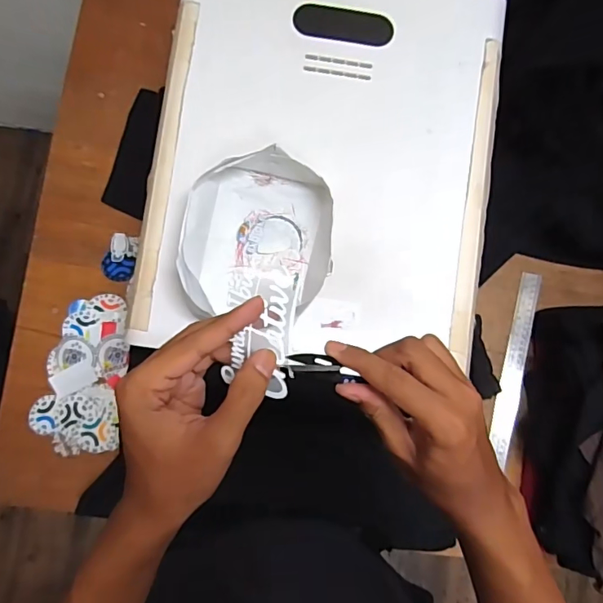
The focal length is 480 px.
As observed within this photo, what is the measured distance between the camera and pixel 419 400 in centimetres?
28.9

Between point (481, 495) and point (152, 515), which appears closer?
point (152, 515)

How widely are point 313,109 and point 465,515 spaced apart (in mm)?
475

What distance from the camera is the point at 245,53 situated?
59.9 cm

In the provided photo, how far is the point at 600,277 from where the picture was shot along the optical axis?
0.763 meters

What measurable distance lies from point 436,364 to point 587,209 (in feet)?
1.640

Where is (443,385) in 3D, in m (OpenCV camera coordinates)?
(0.090, 0.054, 0.301)

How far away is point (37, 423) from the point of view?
0.652 meters

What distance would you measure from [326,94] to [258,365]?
426 mm

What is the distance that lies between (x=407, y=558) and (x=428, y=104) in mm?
656

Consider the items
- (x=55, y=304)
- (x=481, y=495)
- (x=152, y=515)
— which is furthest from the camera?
(x=55, y=304)

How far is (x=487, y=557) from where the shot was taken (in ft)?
1.072

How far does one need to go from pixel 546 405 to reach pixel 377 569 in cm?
37.3

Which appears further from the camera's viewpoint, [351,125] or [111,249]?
[111,249]

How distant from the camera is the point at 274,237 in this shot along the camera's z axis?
21.99 inches

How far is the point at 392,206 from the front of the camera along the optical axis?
0.575m

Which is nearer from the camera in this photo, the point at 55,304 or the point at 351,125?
the point at 351,125

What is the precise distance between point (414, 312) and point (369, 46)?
13.03 inches

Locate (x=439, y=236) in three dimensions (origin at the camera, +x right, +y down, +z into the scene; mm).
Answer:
(162, -75, 574)

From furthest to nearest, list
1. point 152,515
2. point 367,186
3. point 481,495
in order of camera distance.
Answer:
point 367,186 → point 481,495 → point 152,515

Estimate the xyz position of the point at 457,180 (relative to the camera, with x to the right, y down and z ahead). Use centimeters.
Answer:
(18.4, -14.0, 58.3)

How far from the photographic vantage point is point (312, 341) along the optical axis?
53.6 centimetres

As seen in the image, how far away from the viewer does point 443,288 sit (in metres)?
0.567
